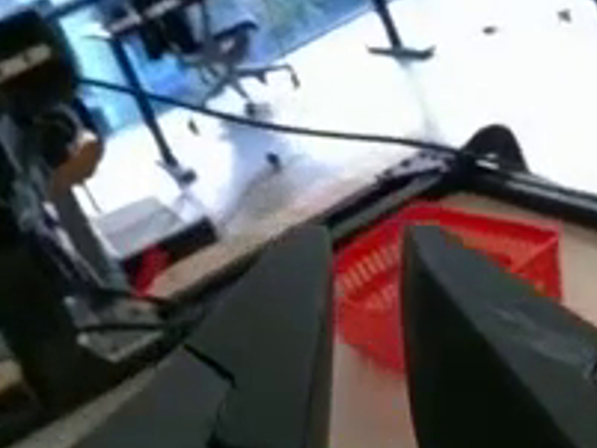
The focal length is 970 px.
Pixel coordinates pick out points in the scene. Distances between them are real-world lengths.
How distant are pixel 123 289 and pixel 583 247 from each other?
371mm

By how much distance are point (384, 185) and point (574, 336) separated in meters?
0.786

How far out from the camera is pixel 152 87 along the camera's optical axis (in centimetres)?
434.5

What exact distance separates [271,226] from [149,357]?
0.191 metres

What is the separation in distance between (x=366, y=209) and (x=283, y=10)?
3736 millimetres

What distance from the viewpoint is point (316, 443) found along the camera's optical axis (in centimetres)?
6.9

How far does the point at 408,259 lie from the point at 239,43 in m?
4.405

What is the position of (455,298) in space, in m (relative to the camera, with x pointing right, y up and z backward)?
(0.014, -0.006, -0.088)

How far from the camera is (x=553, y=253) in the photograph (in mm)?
558

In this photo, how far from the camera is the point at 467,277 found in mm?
92

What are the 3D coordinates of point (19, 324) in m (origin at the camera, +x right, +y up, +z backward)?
(-0.207, -0.073, -0.729)

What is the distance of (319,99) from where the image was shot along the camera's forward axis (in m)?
4.694

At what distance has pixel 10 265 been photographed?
70.6 cm

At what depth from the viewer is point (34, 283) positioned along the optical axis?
0.718 meters

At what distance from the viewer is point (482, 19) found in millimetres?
4598

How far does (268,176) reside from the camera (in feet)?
12.317

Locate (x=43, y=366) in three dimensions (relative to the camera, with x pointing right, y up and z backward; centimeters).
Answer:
(-19.3, -10.6, -74.5)

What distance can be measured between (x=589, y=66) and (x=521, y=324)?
12.183ft
